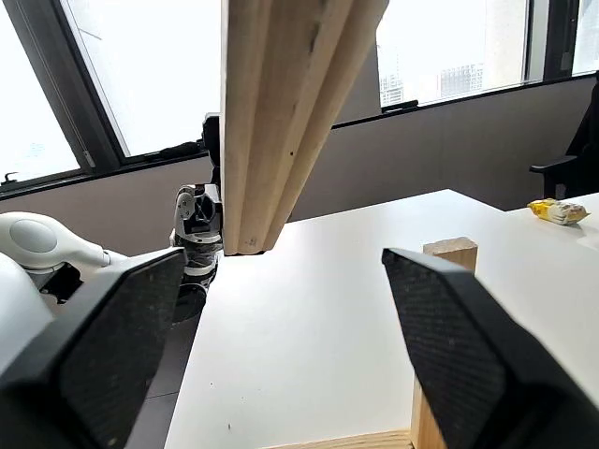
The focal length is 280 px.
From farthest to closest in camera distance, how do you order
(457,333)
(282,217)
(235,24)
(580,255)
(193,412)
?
(580,255) → (193,412) → (282,217) → (235,24) → (457,333)

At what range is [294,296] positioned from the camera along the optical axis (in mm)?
575

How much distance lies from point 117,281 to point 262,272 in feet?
2.035

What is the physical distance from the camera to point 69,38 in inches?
47.81

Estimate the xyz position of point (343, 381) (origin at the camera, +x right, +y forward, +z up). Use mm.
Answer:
(67, 392, -194)

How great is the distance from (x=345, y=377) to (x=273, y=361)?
115 millimetres

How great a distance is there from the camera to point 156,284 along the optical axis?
3.30 inches

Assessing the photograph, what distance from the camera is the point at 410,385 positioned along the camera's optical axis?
1.207ft

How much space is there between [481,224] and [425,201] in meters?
0.198

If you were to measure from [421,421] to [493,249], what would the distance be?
464mm

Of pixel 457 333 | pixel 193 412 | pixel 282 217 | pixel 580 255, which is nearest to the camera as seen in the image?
pixel 457 333

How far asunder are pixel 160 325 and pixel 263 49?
111 millimetres

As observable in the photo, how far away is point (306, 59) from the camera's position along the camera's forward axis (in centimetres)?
12.0

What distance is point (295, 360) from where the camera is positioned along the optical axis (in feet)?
1.436

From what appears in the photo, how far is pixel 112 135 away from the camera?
55.40 inches

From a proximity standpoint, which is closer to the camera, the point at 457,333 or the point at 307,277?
the point at 457,333

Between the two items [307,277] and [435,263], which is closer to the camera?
[435,263]

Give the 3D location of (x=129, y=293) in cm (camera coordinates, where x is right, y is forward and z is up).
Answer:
(-4.2, 7.2, -1.3)

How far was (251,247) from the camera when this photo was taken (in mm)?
242

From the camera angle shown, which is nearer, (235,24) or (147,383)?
(147,383)

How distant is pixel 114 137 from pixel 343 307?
1.467m

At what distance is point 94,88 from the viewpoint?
131.5 cm

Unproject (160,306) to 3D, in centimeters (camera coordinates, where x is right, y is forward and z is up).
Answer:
(-4.0, 8.5, -2.0)
